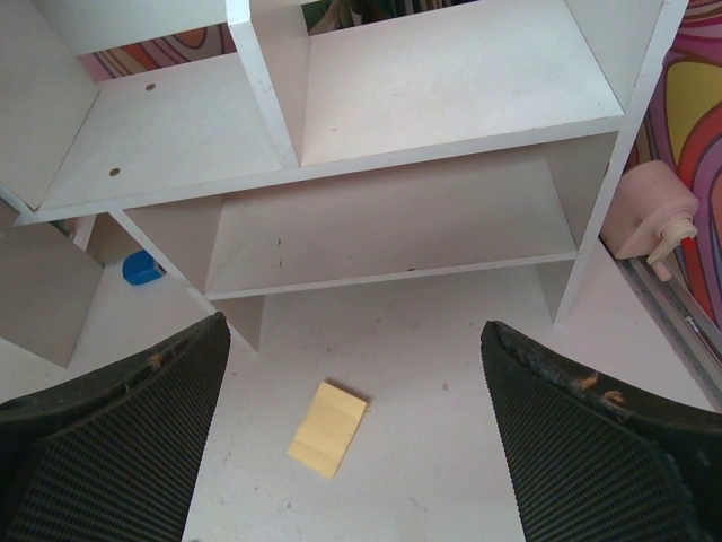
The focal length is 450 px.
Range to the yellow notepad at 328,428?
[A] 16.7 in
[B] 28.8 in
A
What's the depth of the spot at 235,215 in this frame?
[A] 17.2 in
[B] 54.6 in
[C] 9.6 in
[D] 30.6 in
A
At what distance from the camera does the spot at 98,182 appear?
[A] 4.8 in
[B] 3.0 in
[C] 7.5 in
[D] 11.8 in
D
